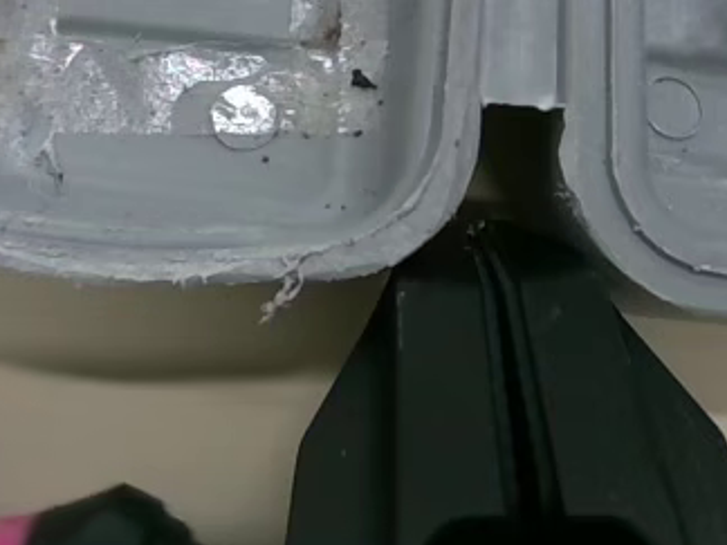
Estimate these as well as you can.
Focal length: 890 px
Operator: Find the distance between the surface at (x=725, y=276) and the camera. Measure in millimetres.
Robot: The surface at (x=725, y=276) lies at roughly 83mm from the camera.
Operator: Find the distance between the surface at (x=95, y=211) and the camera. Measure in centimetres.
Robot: The surface at (x=95, y=211) has a depth from the camera of 9.2cm.
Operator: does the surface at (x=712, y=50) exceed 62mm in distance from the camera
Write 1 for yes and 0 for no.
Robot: 1
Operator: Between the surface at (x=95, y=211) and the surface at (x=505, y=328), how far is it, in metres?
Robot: Measured in 3D, the distance from the surface at (x=505, y=328) to the surface at (x=95, y=211) is 0.045m.
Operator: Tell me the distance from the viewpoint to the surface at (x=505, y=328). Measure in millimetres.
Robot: The distance from the camera to the surface at (x=505, y=328) is 74mm.
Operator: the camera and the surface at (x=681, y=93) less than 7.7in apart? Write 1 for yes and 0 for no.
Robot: 1
